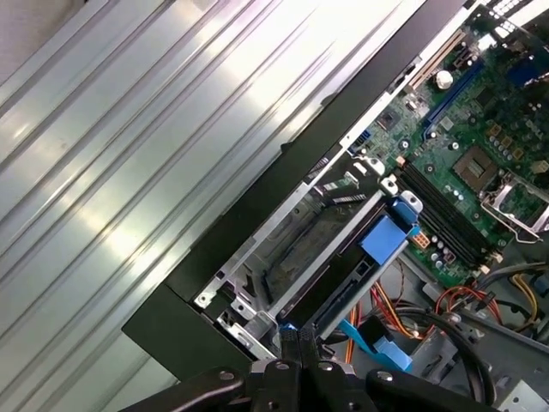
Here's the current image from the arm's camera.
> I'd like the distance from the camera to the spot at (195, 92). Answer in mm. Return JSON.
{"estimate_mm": 361}
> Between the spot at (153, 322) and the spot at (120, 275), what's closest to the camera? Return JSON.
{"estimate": "spot at (153, 322)"}
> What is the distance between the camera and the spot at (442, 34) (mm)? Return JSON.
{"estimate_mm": 210}
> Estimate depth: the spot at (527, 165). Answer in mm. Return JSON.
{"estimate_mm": 379}
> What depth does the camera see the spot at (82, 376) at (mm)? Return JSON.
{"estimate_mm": 351}
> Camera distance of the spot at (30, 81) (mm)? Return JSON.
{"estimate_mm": 342}
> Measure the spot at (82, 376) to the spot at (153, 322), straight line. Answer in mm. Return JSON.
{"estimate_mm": 238}
